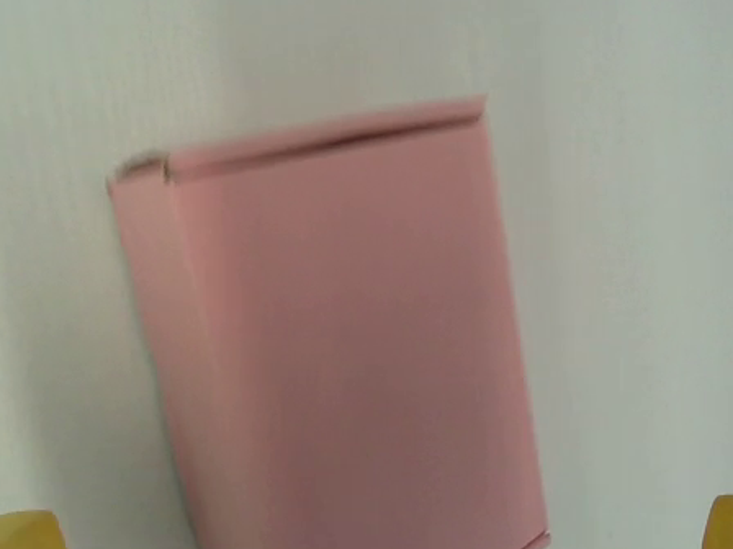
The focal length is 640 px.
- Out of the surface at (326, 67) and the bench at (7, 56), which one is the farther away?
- The surface at (326, 67)
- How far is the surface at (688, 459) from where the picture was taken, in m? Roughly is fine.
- ~0.36 metres
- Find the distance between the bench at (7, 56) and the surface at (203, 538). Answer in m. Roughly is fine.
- ~0.14 metres
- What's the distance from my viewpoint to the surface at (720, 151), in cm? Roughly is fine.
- ~37 centimetres
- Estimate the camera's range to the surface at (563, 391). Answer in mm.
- ~290 millimetres
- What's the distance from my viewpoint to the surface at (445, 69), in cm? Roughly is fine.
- ~24 centimetres
